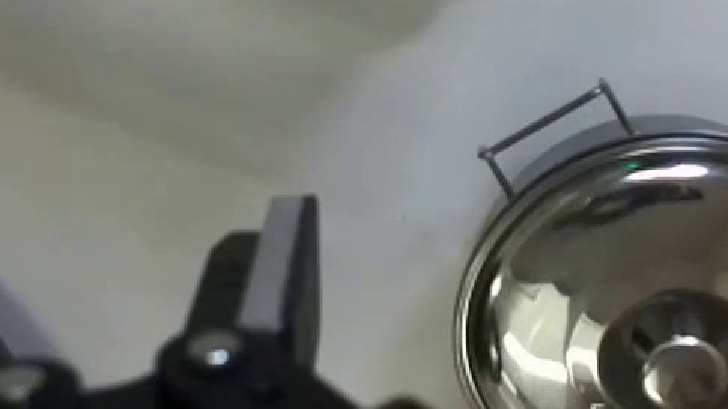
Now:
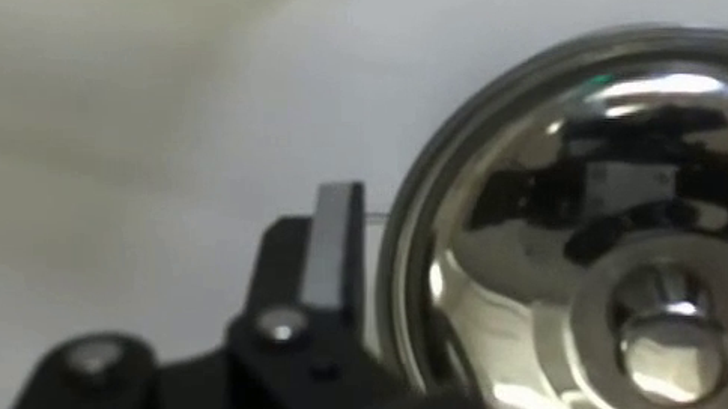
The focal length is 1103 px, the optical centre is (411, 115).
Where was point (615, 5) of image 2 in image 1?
[662, 88]
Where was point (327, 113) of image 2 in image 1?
[421, 140]
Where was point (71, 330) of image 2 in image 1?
[179, 283]
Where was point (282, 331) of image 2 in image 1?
on the gripper
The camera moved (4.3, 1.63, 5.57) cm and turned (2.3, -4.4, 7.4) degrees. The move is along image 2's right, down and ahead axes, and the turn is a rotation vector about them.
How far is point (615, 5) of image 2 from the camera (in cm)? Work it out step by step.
Same point in image 1: (662, 88)
Lens distortion: small
Corrected for the turn = (662, 88) rotated by (-2.3, 4.4, -7.4) degrees = (750, 94)
Parallax in x = 750 - 615 = 135 px
Pixels from centre = 750 - 411 = 339 px
Depth = (focal length * move right - pixels from centre * move ahead) / parallax = (1103 * 4.3 - 339 * 5.57) / 135 = (4742.9 - 1888.23) / 135 = 2854.67 / 135 = 21.1 cm
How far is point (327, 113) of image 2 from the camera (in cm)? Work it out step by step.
Same point in image 1: (421, 140)
Lens distortion: small
Corrected for the turn = (421, 140) rotated by (-2.3, 4.4, -7.4) degrees = (512, 177)
Parallax in x = 512 - 327 = 185 px
Pixels from centre = 512 - 411 = 101 px
Depth = (focal length * move right - pixels from centre * move ahead) / parallax = (1103 * 4.3 - 101 * 5.57) / 185 = (4742.9 - 562.57) / 185 = 4180.33 / 185 = 22.6 cm
